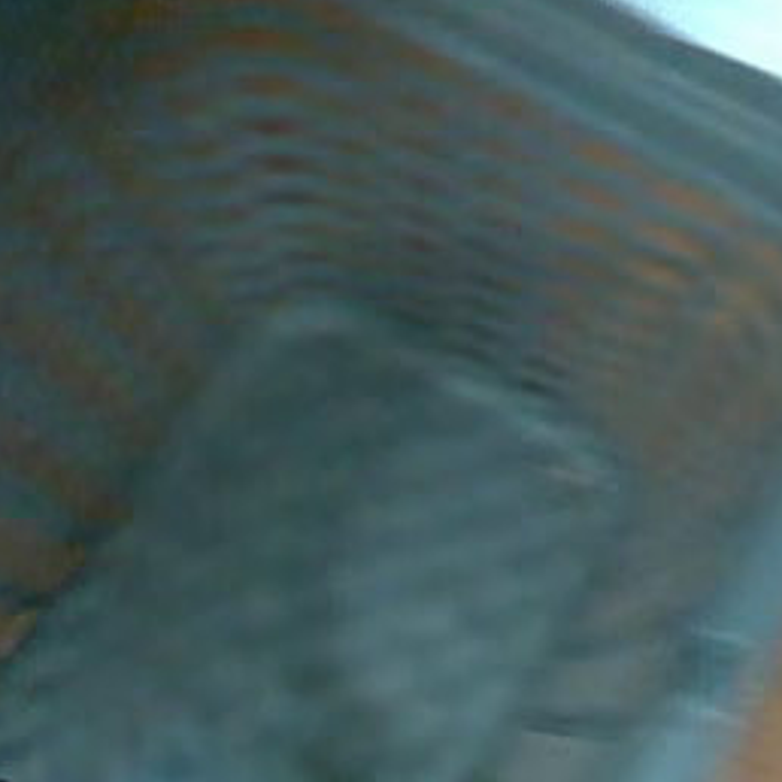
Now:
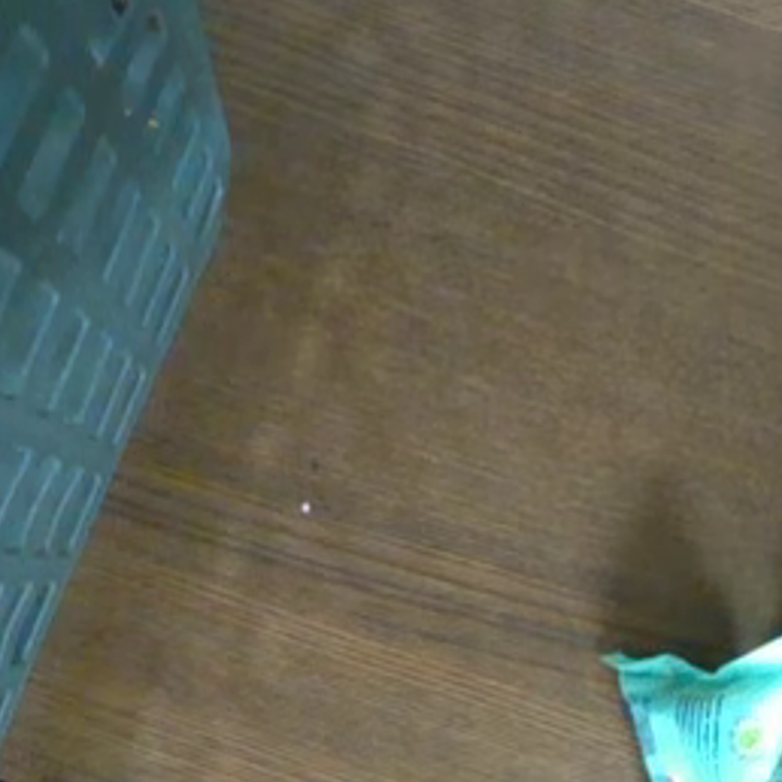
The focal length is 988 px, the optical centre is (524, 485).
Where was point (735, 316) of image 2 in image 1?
out of view
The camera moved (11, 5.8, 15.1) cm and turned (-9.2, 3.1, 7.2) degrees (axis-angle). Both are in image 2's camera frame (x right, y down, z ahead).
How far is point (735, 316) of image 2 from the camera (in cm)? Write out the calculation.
Same point in image 1: out of view, so can't triangulate
Depth by eye ≈ 38.4 cm
